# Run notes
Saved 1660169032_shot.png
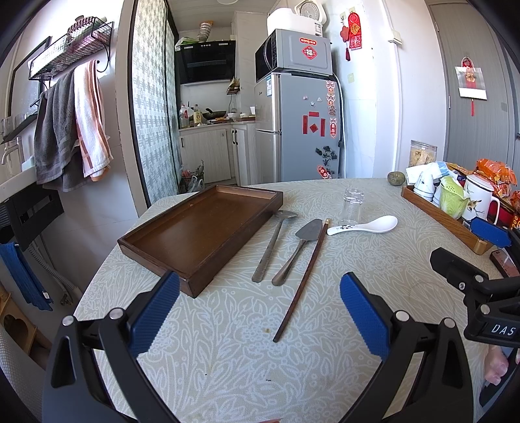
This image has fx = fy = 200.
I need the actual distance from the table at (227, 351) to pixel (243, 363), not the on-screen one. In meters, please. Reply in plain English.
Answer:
Roughly 0.020 meters in a straight line.
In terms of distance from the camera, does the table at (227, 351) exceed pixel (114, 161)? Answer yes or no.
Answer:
No
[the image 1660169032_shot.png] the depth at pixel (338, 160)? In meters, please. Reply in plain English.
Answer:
The depth is 1.037 meters.
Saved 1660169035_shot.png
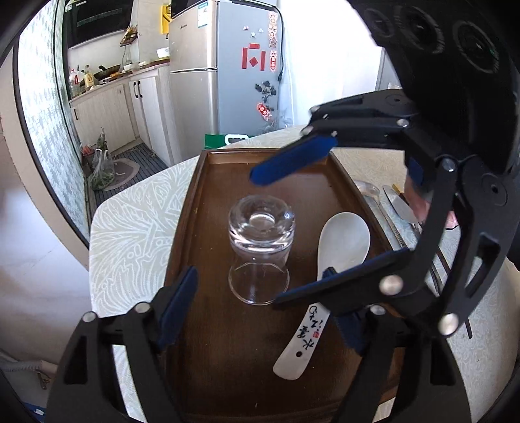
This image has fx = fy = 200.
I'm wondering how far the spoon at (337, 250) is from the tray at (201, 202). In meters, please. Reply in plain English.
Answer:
0.134 meters
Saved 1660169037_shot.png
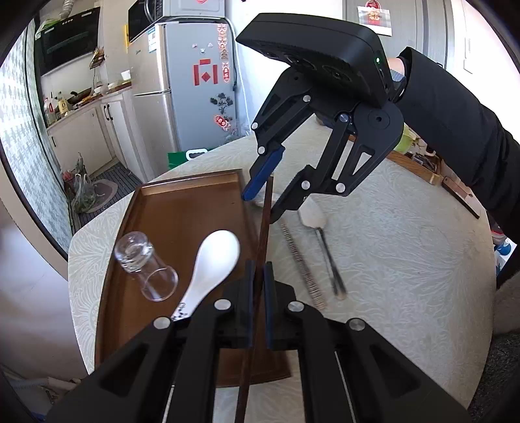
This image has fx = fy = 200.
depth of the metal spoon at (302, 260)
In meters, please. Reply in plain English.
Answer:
Looks like 0.215 meters.
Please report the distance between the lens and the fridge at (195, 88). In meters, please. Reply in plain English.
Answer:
Roughly 0.696 meters.
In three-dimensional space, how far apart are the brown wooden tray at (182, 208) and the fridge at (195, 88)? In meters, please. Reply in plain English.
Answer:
I get 0.703 meters.
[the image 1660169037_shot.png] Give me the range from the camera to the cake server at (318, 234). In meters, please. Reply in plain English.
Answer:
Looks like 0.239 meters.
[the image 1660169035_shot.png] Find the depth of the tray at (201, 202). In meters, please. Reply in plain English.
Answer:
That's 0.194 meters.
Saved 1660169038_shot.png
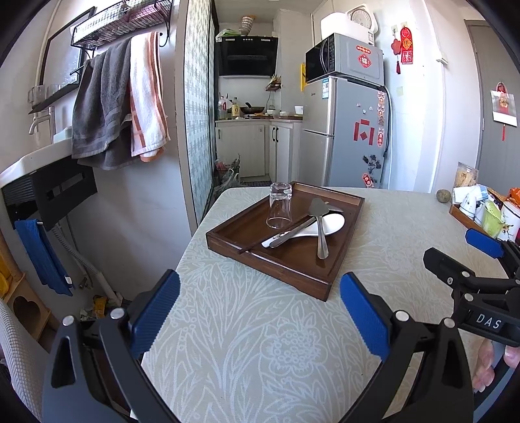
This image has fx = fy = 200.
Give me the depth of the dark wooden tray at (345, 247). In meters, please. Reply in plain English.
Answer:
The depth is 0.241 meters.
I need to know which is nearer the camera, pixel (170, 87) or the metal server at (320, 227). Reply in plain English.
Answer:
The nearer one is the metal server at (320, 227).
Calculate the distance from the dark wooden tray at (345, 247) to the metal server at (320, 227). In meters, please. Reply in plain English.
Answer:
Best guess: 0.052 meters.
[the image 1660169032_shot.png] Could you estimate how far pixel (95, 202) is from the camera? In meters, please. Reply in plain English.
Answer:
I'd say 0.602 meters.
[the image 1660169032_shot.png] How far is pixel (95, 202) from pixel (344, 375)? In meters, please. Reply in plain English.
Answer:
Somewhere around 0.892 meters.
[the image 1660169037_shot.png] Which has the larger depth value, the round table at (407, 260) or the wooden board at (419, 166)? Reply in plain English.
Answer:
The wooden board, by depth.
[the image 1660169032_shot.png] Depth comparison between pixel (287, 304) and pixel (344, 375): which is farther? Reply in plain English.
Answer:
It would be pixel (287, 304).
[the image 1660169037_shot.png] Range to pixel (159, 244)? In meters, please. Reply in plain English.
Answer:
Approximately 0.220 meters.
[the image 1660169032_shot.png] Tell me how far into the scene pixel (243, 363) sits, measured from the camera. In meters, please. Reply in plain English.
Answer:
Around 0.135 meters.
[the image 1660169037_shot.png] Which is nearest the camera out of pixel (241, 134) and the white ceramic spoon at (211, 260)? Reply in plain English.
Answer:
The white ceramic spoon at (211, 260) is closest.
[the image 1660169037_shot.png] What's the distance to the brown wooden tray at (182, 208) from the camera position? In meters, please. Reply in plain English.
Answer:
0.266 meters from the camera.
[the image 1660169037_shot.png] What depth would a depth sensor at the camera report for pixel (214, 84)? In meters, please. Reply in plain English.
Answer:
Close to 0.753 meters.
